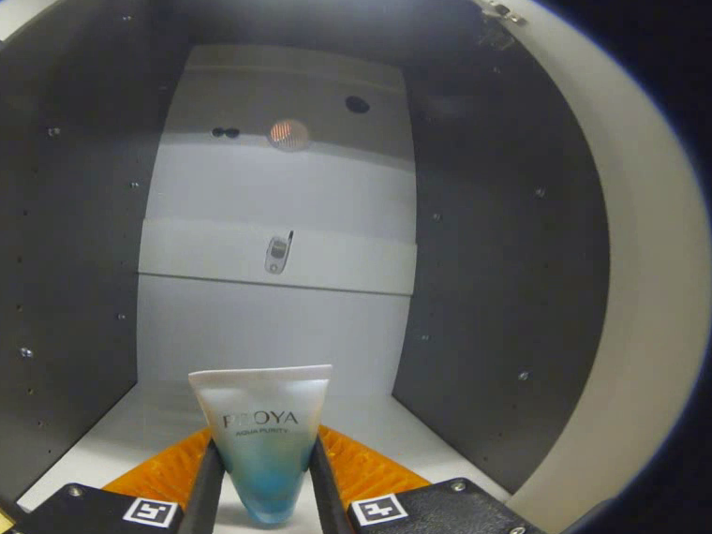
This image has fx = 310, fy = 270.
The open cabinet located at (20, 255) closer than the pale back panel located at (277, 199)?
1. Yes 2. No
1
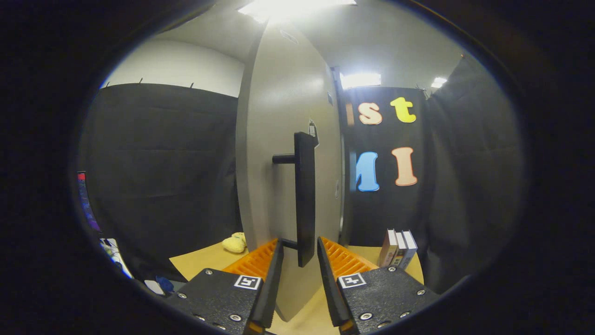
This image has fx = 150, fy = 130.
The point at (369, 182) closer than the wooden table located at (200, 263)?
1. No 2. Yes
1
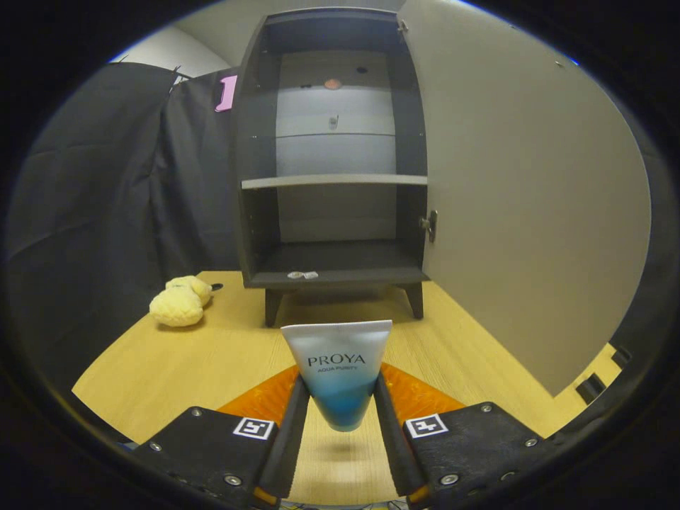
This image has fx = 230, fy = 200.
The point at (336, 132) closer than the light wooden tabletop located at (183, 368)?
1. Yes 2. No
2
